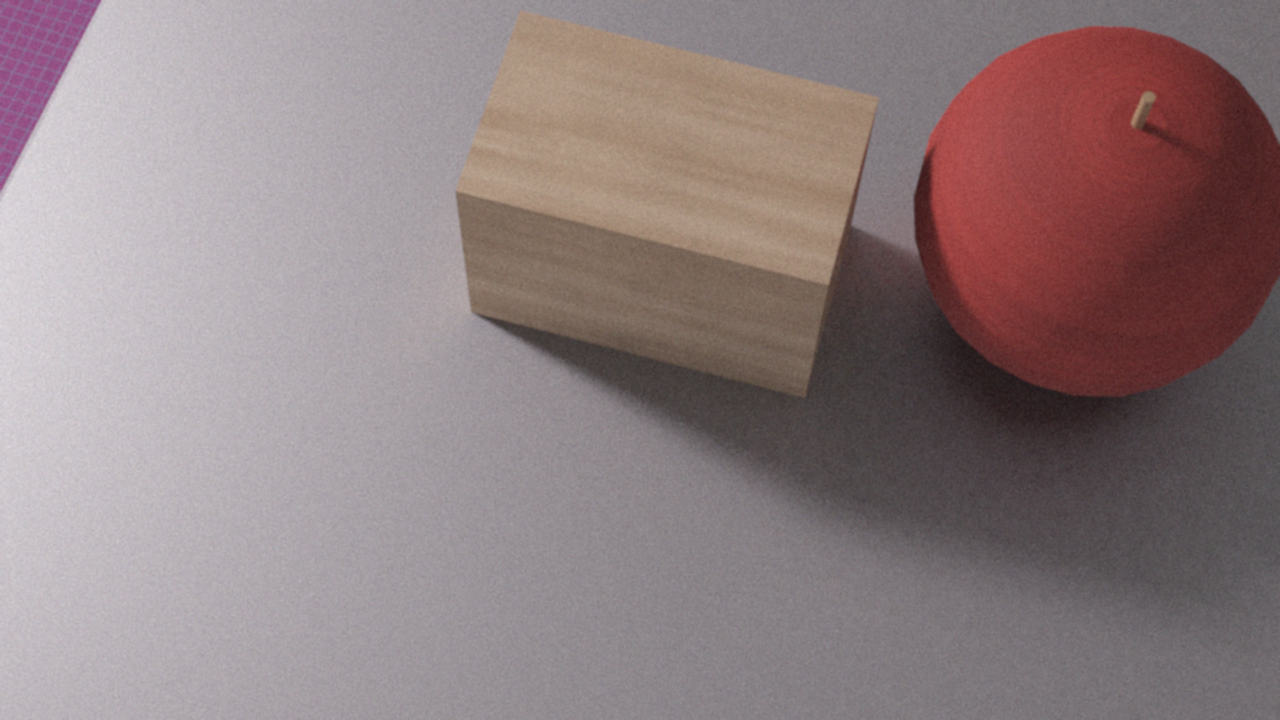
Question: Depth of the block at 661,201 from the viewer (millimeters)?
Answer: 449 mm

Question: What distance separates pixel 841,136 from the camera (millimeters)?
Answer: 456 mm

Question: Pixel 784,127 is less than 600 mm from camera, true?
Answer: yes

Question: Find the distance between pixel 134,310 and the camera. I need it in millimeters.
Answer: 500 mm

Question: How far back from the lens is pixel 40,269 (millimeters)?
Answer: 504 mm

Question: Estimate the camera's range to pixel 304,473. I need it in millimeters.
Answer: 483 mm

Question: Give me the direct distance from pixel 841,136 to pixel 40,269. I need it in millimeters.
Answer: 191 mm

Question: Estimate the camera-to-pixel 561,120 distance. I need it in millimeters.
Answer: 456 mm

